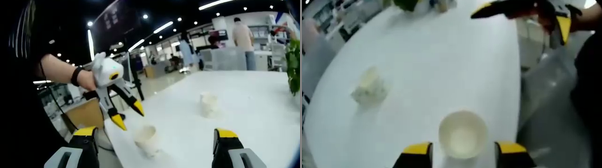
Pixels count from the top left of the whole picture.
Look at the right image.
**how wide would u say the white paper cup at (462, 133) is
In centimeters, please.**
6.9

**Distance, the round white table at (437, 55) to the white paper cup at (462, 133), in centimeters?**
30.3

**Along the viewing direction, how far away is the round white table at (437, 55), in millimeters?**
390

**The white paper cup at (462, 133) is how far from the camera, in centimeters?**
16.5

